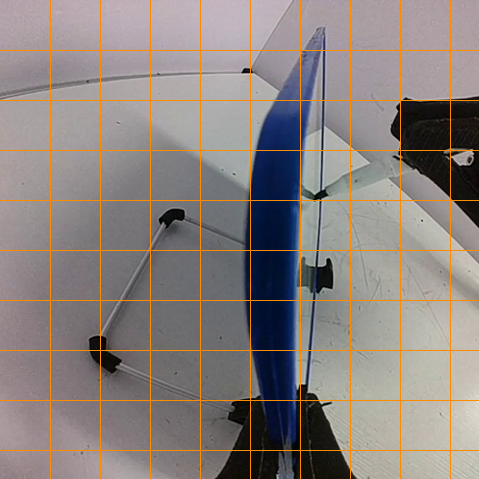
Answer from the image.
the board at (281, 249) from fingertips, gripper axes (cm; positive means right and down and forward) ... +0, -7, -2
